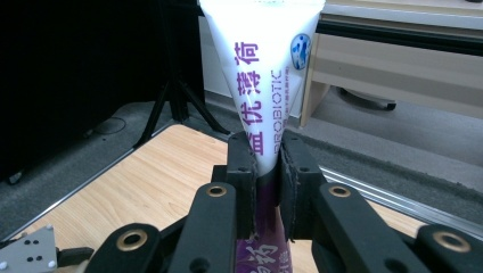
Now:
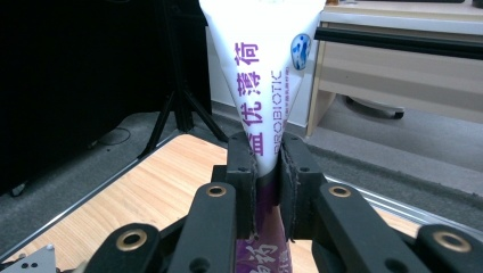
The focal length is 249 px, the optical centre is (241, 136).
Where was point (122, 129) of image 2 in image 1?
[118, 118]
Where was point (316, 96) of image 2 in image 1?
[309, 87]
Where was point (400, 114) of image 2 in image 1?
[392, 105]
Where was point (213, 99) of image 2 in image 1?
[207, 89]
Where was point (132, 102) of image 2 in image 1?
[127, 92]
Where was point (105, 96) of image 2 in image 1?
[100, 85]
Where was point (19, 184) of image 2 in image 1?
[16, 173]
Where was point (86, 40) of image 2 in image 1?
[79, 29]
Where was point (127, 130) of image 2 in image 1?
[122, 119]
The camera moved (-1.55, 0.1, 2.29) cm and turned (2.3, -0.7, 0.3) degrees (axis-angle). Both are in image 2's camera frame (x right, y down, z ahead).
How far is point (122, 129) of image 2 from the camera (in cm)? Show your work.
In image 1: (118, 118)
Lens distortion: small
Corrected for the turn = (118, 118) rotated by (-2.3, 0.7, -0.3) degrees = (122, 129)
Parallax in x = 122 − 122 = 0 px, too small to triangulate
Depth ≈ 169.8 cm
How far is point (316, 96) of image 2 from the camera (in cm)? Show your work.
In image 1: (309, 87)
Lens distortion: small
Corrected for the turn = (309, 87) rotated by (-2.3, 0.7, -0.3) degrees = (312, 97)
Parallax in x = 312 − 316 = -4 px, too small to triangulate
Depth ≈ 135.9 cm
